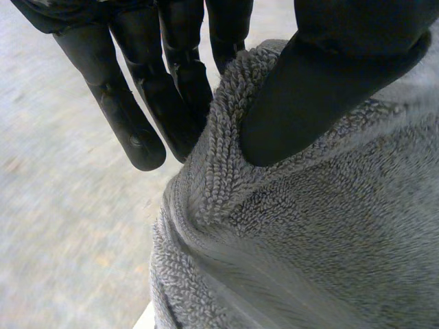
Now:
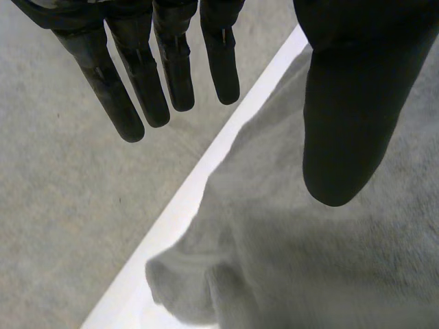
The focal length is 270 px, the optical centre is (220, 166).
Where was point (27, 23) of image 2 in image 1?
[63, 65]
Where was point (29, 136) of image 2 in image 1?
[63, 172]
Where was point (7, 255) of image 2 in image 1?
[43, 289]
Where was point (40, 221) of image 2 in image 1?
[73, 255]
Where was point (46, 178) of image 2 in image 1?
[79, 213]
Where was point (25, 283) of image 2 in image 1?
[60, 317]
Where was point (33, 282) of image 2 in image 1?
[67, 316]
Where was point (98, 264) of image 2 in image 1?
[128, 297]
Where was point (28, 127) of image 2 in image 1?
[63, 164]
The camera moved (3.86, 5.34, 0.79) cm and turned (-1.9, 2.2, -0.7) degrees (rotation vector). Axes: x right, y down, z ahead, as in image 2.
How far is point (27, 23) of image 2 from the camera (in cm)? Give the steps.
In image 1: (63, 65)
Lens distortion: small
Corrected for the turn = (63, 65) rotated by (1.9, -2.2, 0.7) degrees = (48, 50)
Shift in y = 50 - 23 = 27 px
Pixels from centre = 50 - 166 = -116 px
Depth = (focal length * move down - pixels from centre * move ahead) / shift = (270 * 5.34 - (-116) * 0.79) / 27 = (1441.8 - (-91.64)) / 27 = 1533.44 / 27 = 56.8 cm
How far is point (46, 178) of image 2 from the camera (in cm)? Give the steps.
In image 1: (79, 213)
Lens distortion: small
Corrected for the turn = (79, 213) rotated by (1.9, -2.2, 0.7) degrees = (66, 203)
Shift in y = 203 - 178 = 25 px
Pixels from centre = 203 - 166 = 37 px
Depth = (focal length * move down - pixels from centre * move ahead) / shift = (270 * 5.34 - 37 * 0.79) / 25 = (1441.8 - 29.23) / 25 = 1412.57 / 25 = 56.5 cm
